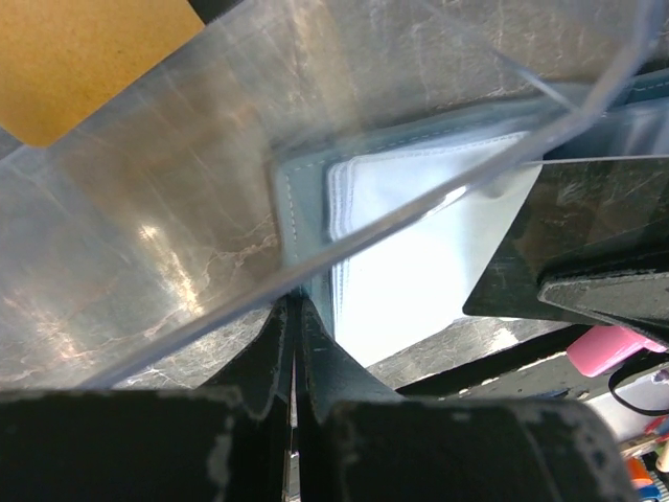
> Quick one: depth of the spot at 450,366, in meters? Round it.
Its depth is about 0.24m.
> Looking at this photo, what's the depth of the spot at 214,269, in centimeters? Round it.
13cm, roughly.
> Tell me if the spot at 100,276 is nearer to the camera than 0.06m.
No.
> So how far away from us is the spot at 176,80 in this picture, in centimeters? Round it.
Maybe 9cm.
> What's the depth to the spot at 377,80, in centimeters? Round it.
Its depth is about 10cm.
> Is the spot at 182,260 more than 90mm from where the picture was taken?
Yes.
